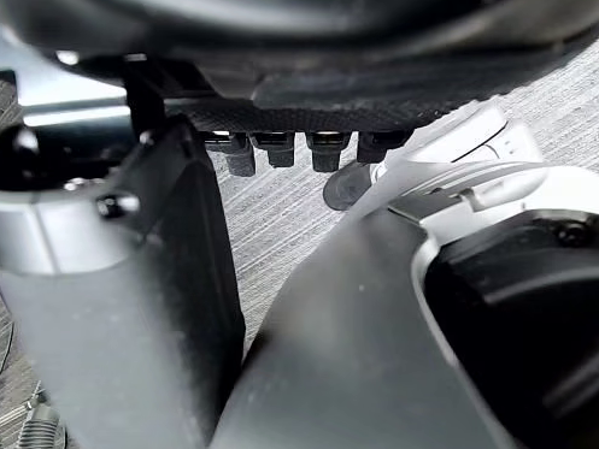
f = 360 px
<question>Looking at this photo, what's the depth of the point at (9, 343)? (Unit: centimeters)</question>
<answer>91.4</answer>
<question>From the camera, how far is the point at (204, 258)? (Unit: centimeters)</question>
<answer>8.8</answer>
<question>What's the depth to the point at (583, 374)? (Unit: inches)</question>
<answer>2.4</answer>
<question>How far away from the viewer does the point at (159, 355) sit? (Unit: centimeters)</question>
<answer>7.9</answer>
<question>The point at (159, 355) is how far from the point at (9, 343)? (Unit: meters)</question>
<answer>1.132</answer>
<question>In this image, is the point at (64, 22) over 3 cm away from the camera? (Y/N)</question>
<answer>Y</answer>
